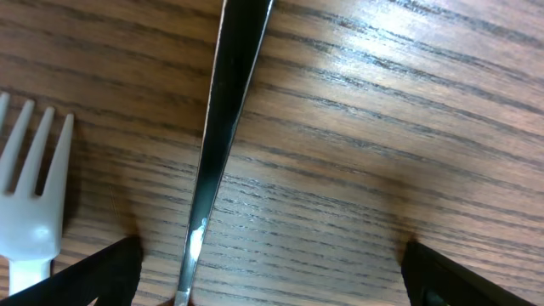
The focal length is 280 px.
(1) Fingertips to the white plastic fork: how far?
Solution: 7.1 centimetres
